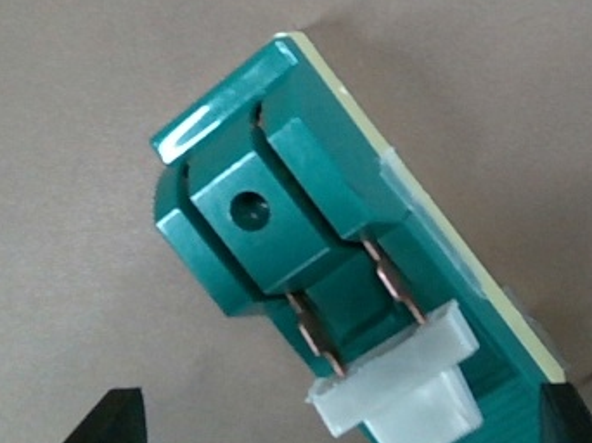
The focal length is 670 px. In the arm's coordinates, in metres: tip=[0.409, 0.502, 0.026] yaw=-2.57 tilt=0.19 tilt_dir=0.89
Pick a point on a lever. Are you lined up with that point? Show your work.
Lever: at (416, 404)
Where the gripper would land: (344, 397)
Gap right in the picture ≈ 0.020 m
Gap up in the picture ≈ 0.010 m
Picture right, in the arm's axes = (cos(yaw), sin(yaw)) = (cos(-2.57), sin(-2.57)) = (-0.841, -0.541)
Picture up, in the arm's axes = (-sin(yaw), cos(yaw)) = (0.541, -0.841)
Move = gap right · picture right + gap up · picture up = 0.020 · (-0.841, -0.541) + 0.010 · (0.541, -0.841) = (-0.011, -0.019) m
Target = tip + move = (0.409, 0.502) + (-0.011, -0.019) = (0.398, 0.483) m
Length of the move = √((-0.011)² + (-0.019)²) = 0.022 m
Lined up (within 0.02 m)? 0.022 ≥ 0.02, so no
